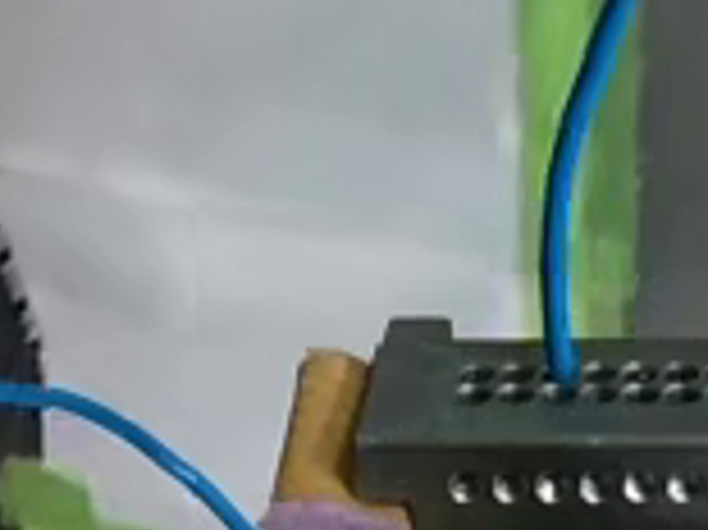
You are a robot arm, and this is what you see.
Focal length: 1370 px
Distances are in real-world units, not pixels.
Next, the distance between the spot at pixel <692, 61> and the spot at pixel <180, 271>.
26.5 cm

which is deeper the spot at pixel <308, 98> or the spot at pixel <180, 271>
the spot at pixel <180, 271>

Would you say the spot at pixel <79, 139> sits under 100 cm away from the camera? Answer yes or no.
yes

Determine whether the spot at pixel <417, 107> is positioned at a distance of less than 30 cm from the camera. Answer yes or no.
no

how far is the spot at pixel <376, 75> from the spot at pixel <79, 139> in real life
16.2 cm

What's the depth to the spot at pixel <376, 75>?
48.5 cm

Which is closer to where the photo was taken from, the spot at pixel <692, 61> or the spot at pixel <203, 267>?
the spot at pixel <692, 61>

